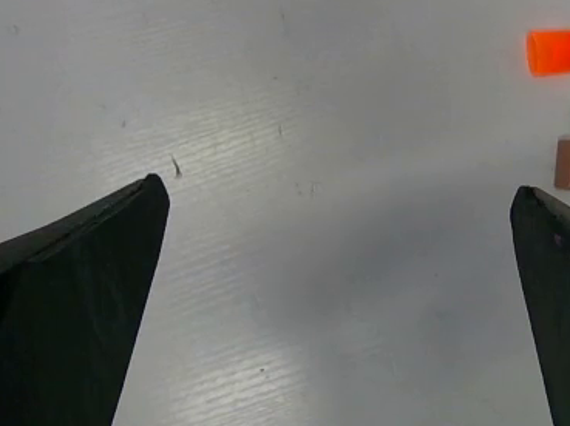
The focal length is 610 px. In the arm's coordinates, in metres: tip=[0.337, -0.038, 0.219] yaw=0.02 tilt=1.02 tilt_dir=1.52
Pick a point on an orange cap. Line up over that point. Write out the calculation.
Orange cap: pixel (555, 51)
Spot straight below the gripper: (316, 204)
Error right in the image ~ 0.146 m
Error up in the image ~ 0.096 m
Image right, in the arm's axes = (cos(yaw), sin(yaw)) = (cos(0.02), sin(0.02)) = (1.000, 0.020)
Image up, in the arm's axes = (-sin(yaw), cos(yaw)) = (-0.020, 1.000)
Move = error right * image right + error up * image up = 0.146 * (1.000, 0.020) + 0.096 * (-0.020, 1.000) = (0.144, 0.099) m
Target = tip + move = (0.337, -0.038) + (0.144, 0.099) = (0.481, 0.061) m
Distance to move = sqrt(0.144**2 + 0.099**2) = 0.175 m
Lined up before the move (within 0.02 m)? 0.175 >= 0.02, so no
